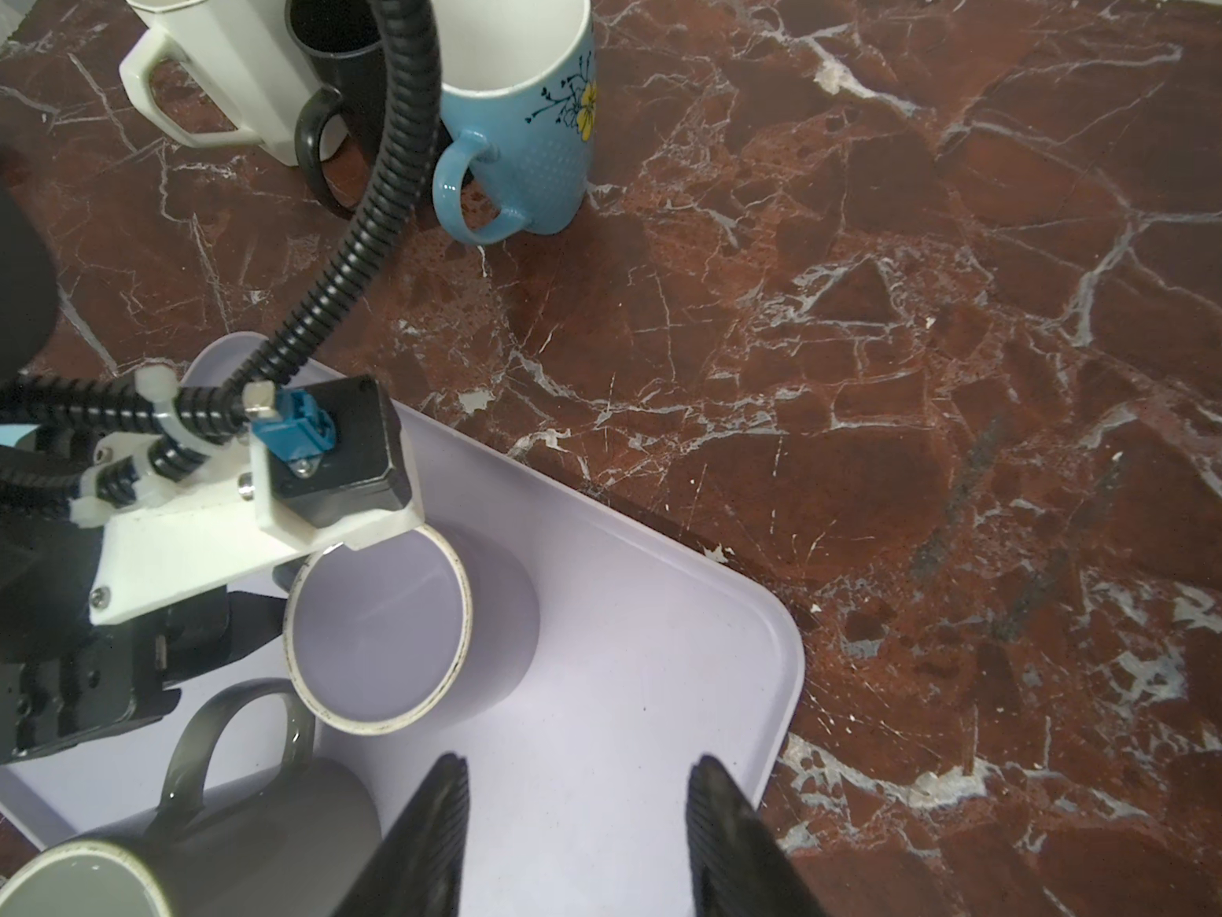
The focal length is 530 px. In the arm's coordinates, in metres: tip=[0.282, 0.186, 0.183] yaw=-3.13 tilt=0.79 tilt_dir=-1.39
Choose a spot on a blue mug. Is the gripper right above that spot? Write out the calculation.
Blue mug: at (519, 47)
Spot straight below the gripper: (623, 701)
Gap right in the picture ≈ -0.038 m
Gap up in the picture ≈ 0.303 m
Picture right, in the arm's axes = (cos(yaw), sin(yaw)) = (cos(-3.13), sin(-3.13)) = (-1.000, -0.012)
Picture up, in the arm's axes = (-sin(yaw), cos(yaw)) = (0.012, -1.000)
Move = gap right · picture right + gap up · picture up = -0.038 · (-1.000, -0.012) + 0.303 · (0.012, -1.000) = (0.042, -0.303) m
New position = tip + move = (0.282, 0.186) + (0.042, -0.303) = (0.324, -0.117) m
Distance to move = √(0.042² + (-0.303)²) = 0.306 m
Lined up (within 0.02 m)? 0.306 ≥ 0.02, so no
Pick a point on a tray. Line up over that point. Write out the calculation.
Tray: at (665, 673)
Spot straight below the gripper: (623, 701)
Gap right in the picture ≈ 0.021 m
Gap up in the picture ≈ 0.012 m
Picture right, in the arm's axes = (cos(yaw), sin(yaw)) = (cos(-3.13), sin(-3.13)) = (-1.000, -0.012)
Picture up, in the arm's axes = (-sin(yaw), cos(yaw)) = (0.012, -1.000)
Move = gap right · picture right + gap up · picture up = 0.021 · (-1.000, -0.012) + 0.012 · (0.012, -1.000) = (-0.021, -0.012) m
New position = tip + move = (0.282, 0.186) + (-0.021, -0.012) = (0.261, 0.174) m
Distance to move = √((-0.021)² + (-0.012)²) = 0.024 m
Lined up before the move (within 0.02 m)? 0.024 ≥ 0.02, so no
